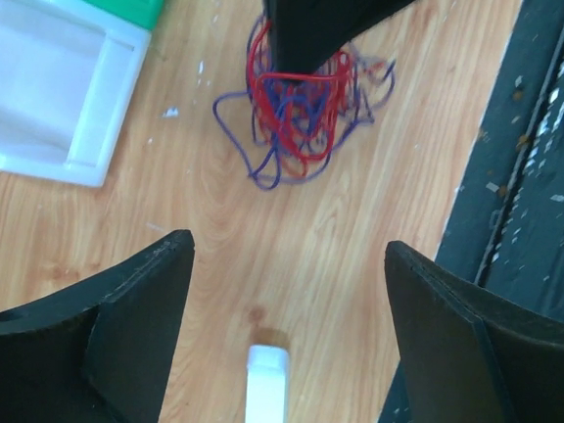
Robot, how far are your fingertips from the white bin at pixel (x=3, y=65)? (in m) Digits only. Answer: 0.334
